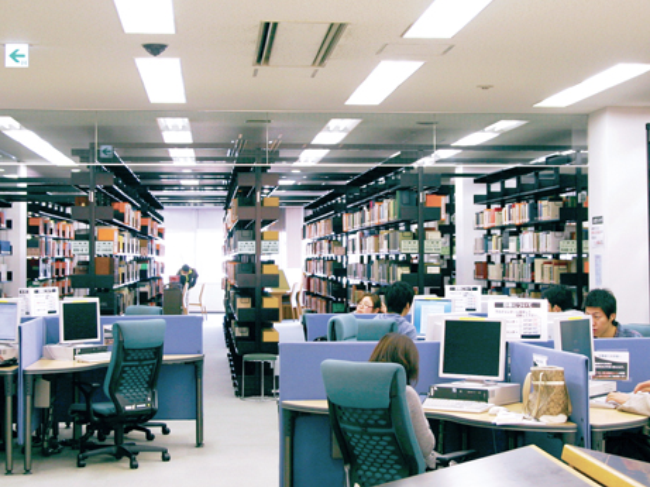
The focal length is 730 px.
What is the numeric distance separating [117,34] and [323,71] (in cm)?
187

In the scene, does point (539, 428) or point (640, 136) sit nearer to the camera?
point (539, 428)

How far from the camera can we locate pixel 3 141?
30.3ft

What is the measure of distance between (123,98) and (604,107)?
5.16 meters

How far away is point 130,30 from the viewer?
5.25 m

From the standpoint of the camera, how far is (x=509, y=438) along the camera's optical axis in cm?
372

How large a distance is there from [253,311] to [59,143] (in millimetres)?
3582

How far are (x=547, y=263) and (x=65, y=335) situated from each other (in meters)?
5.96

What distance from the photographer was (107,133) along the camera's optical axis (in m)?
8.30

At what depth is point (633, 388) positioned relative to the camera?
4.39 meters

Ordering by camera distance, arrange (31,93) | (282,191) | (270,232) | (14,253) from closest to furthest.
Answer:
(31,93), (270,232), (14,253), (282,191)

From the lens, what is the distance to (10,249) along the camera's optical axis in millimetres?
11559

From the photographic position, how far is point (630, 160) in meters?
7.97

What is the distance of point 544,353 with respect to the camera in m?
3.90

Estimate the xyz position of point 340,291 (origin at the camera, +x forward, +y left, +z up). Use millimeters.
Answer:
(12456, -264, -818)

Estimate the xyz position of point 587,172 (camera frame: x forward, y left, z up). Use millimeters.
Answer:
(8603, -3082, 830)

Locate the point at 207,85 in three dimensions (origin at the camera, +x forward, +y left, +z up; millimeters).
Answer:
(6950, 1124, 1517)

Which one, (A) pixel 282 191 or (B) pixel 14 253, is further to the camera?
(A) pixel 282 191

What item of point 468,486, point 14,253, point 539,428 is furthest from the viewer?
point 14,253

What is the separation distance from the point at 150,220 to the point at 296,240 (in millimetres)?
7128

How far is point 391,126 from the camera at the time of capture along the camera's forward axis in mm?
8694

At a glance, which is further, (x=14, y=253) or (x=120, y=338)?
(x=14, y=253)

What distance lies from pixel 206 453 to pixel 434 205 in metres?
4.32
